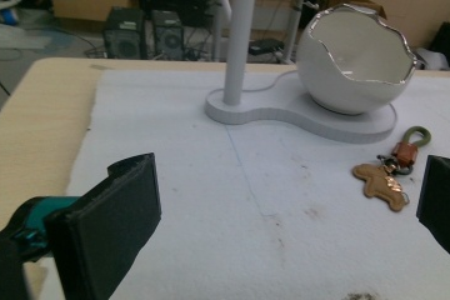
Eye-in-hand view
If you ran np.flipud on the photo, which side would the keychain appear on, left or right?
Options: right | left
right

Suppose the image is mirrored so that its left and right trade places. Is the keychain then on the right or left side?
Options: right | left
left

